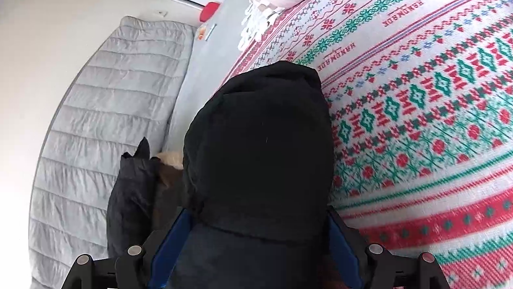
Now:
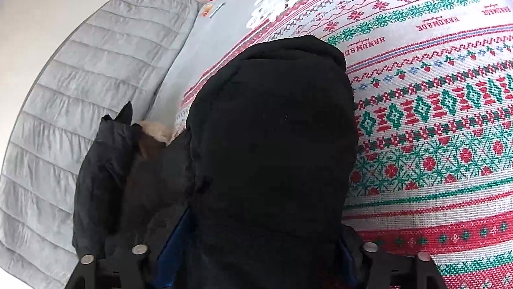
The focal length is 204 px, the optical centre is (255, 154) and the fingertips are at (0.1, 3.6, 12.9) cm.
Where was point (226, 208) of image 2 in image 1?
[221, 218]
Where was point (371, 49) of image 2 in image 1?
[344, 57]
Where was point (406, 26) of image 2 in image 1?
[373, 25]
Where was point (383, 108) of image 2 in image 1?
[357, 114]
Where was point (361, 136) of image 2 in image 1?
[340, 144]
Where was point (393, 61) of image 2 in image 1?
[363, 66]
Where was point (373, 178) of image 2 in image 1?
[352, 181]
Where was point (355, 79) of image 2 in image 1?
[332, 90]
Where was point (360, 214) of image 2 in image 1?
[346, 215]
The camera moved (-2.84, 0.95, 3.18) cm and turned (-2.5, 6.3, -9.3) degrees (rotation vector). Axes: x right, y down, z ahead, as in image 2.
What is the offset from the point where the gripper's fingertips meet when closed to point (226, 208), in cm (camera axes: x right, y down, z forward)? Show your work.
Match in image 1: (221, 218)
Lens distortion: small
With the camera's turn undone = (221, 218) rotated by (2.5, -6.3, 9.3) degrees = (189, 202)
Shift in x = 189 − 226 = -37 px
Pixels from centre = 189 − 255 = -66 px
Depth = (focal length × move right − pixels from centre × move ahead) ÷ shift = (204 × (-2.84) − (-66) × 3.18) ÷ (-37) = (-579.36 − (-209.88)) ÷ (-37) = -369.48 ÷ (-37) = 10.0 cm
Right of the camera = (x − centre x) × depth ÷ focal length = (226 − 255) × 10.0 ÷ 204 = -1.4 cm
Down from the camera = (y − centre y) × depth ÷ focal length = (208 − 154) × 10.0 ÷ 204 = 2.6 cm
Offset = (right, down, depth) − fingertips = (-1.4, 2.6, 10.0) − (0.1, 3.6, 12.9) = (-1.5, -1.0, -2.9) cm
Between the fingers? maybe
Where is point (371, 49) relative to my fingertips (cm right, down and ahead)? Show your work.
Match in image 1: (344, 57)
Lens distortion: too large to triangulate
Depth by eye ≈ 16.7 cm
Right of the camera ≈ 12.3 cm
Down from the camera ≈ -11.0 cm
Offset = (right, down, depth) − fingertips = (12.3, -11.0, 16.7) − (0.1, 3.6, 12.9) = (12.2, -14.6, 3.8) cm
Between the fingers? no
